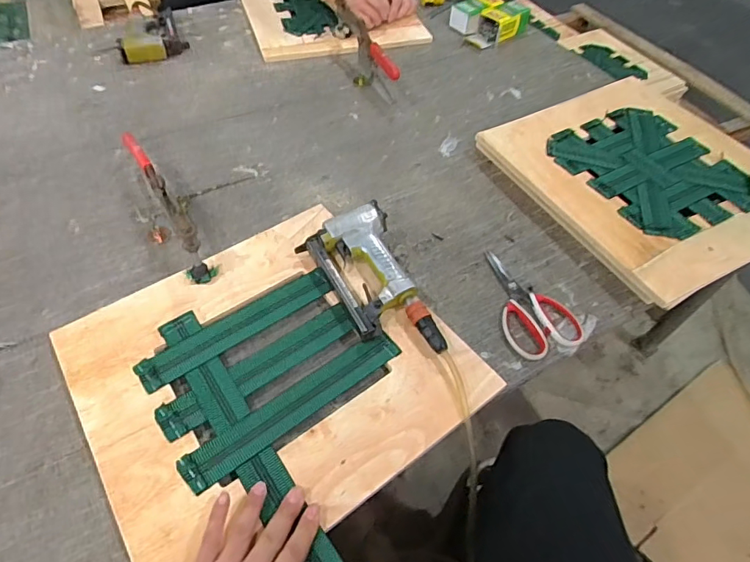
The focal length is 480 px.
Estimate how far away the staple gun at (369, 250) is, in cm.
66.6
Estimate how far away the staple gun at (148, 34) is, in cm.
109.1
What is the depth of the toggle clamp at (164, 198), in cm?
71.9
